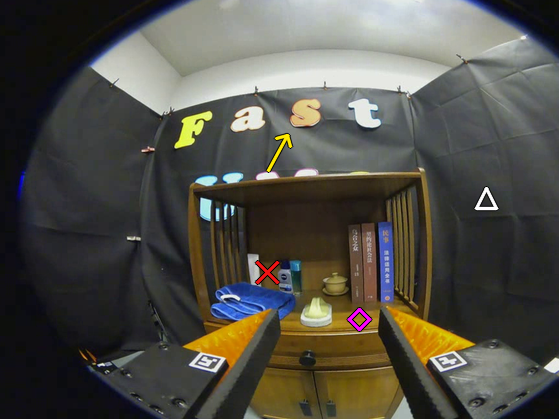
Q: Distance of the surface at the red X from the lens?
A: about 793 mm
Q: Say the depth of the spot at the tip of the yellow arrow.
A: about 1260 mm
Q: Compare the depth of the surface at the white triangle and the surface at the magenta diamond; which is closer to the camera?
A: the surface at the magenta diamond
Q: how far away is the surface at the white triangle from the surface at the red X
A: about 1010 mm
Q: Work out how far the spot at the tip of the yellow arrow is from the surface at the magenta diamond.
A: about 1192 mm
